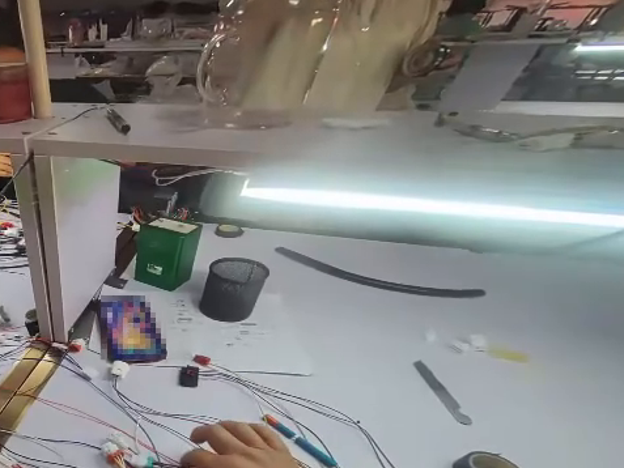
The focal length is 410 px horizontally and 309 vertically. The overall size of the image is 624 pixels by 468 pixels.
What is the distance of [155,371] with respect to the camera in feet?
1.61

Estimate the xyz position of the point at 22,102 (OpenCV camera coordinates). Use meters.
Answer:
(-0.270, -0.193, 0.394)

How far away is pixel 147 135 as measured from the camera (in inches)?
15.69

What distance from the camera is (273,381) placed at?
0.54m

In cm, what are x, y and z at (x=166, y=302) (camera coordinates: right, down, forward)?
(-19.9, 13.3, 65.2)

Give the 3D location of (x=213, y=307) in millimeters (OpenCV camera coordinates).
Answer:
(-121, 138, 637)

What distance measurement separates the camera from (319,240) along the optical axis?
3.300 ft

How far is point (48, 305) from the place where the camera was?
1.477 ft

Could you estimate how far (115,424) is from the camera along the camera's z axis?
39.4 centimetres

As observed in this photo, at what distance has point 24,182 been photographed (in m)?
0.35

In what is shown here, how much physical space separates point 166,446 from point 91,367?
15.8 cm

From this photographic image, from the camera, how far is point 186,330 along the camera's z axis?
1.965 feet

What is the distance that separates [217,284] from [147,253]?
144mm

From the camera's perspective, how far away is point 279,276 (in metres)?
0.82
